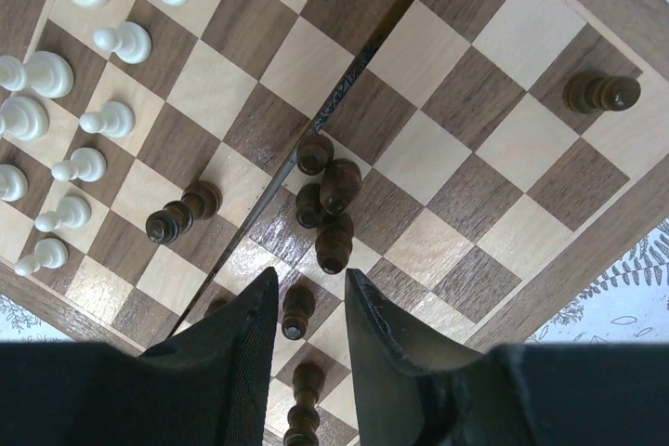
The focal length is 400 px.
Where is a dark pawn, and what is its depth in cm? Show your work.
Pixel: (598, 92)
Endpoints: (563, 92), (640, 92)
Span in pixels = 640 - 563 = 77 px
Actual span ≈ 2.7 cm
Distance from the camera = focal length · actual span / span in pixels = 400 · 2.7 / 77 = 14.0 cm
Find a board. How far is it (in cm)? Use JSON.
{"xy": [517, 188], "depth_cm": 17.4}
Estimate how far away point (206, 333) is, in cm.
8.5
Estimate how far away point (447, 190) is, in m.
0.176
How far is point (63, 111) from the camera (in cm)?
18.2
